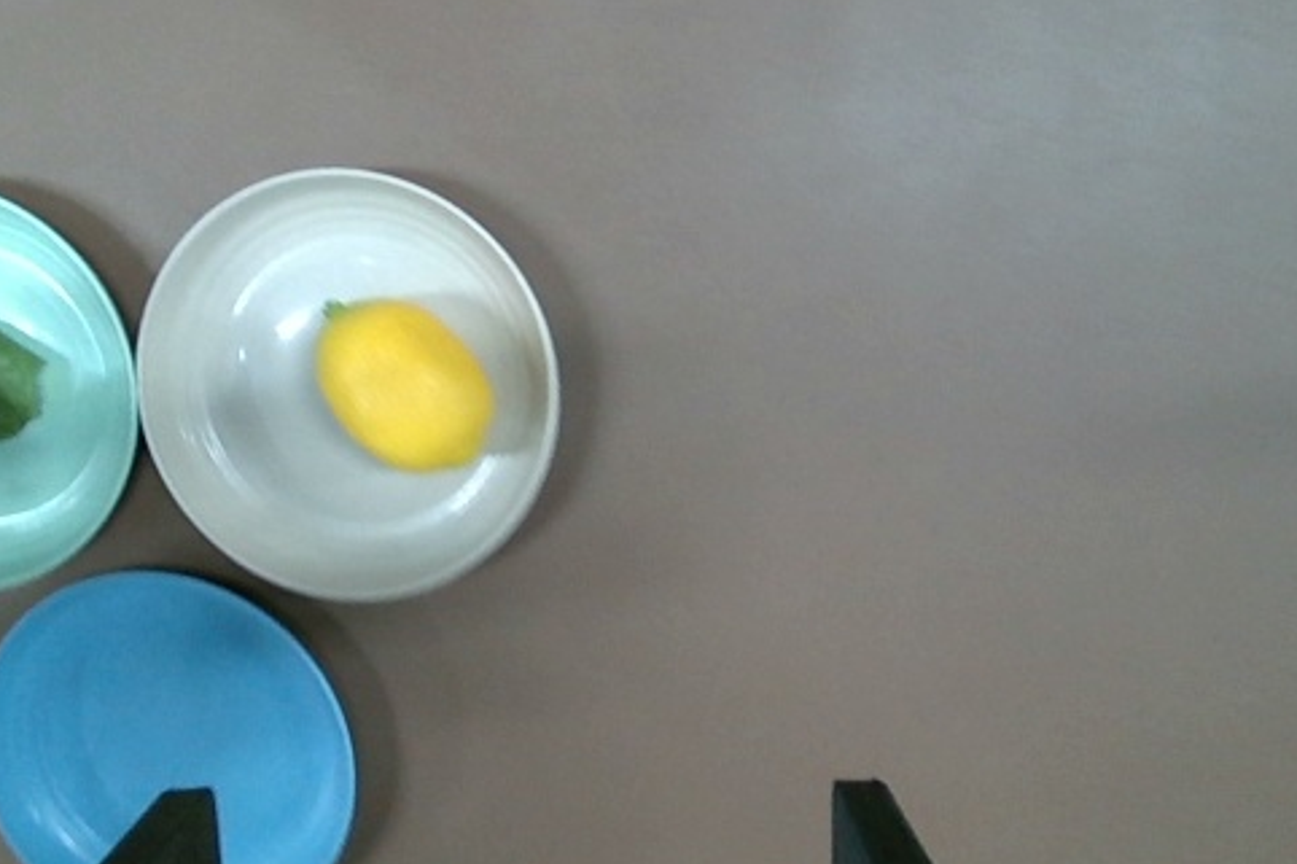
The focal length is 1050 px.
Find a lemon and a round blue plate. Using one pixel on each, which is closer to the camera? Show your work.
Lemon: at (404, 386), depth ≈ 43.0 cm
Round blue plate: at (135, 685), depth ≈ 51.4 cm
Compare the depths: 43.0 < 51.4
Closer: lemon
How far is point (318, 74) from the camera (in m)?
0.480
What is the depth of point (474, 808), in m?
0.520
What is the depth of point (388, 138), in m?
0.481
